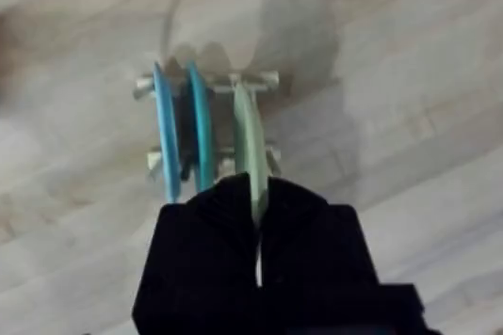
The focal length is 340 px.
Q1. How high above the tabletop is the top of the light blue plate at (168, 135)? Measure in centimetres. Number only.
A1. 11.0

